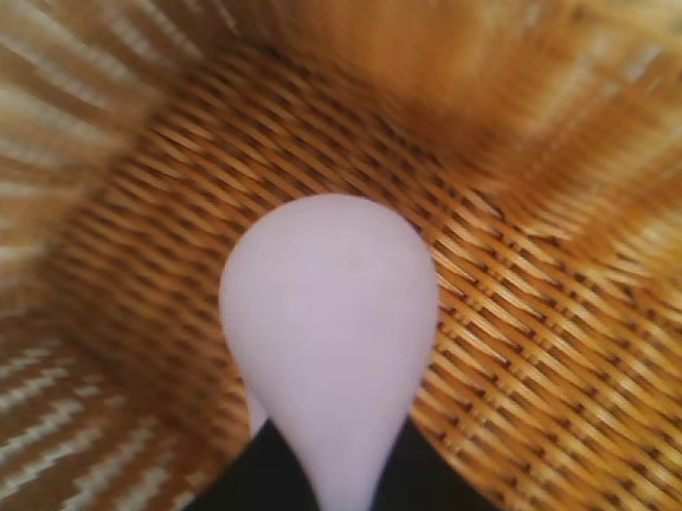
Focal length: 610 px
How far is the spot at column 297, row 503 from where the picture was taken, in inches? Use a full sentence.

In this image, the depth of the spot at column 297, row 503 is roughly 2.8in.

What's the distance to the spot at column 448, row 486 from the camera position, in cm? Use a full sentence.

The range from the camera to the spot at column 448, row 486 is 7.7cm.

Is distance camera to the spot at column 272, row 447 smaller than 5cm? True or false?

false

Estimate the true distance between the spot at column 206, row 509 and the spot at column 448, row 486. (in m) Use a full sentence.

The direct distance between the spot at column 206, row 509 and the spot at column 448, row 486 works out to 0.029m.

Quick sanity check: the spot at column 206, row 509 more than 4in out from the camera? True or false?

false

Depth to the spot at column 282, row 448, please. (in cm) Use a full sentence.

The range from the camera to the spot at column 282, row 448 is 8.5cm.

